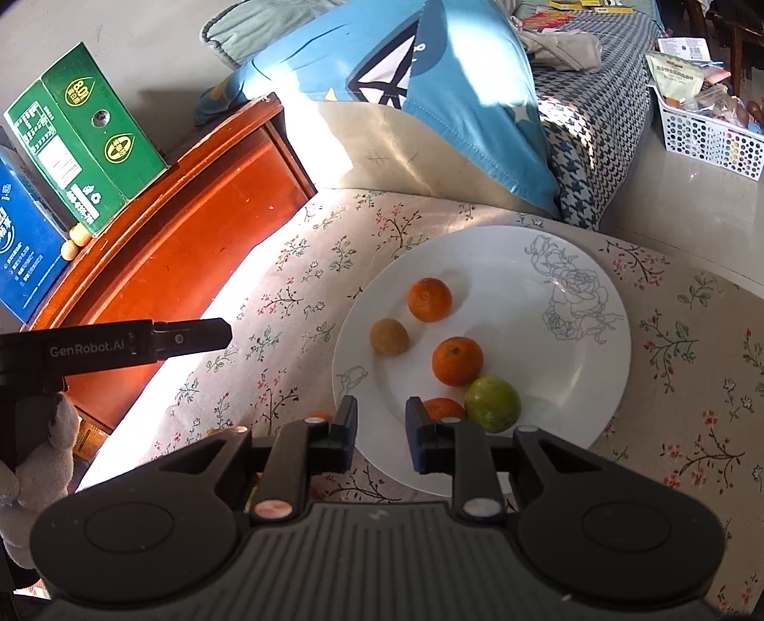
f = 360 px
<question>Compared with the dull yellow-green fruit at (388, 337), is the white plate at (545, 313) further right or left in the photo?
Options: left | right</question>
<answer>right</answer>
<question>Would the gripper, opening to 1.6 centimeters, be wide enough for the dull yellow-green fruit at (388, 337)?
Options: Yes | No</question>
<answer>No</answer>
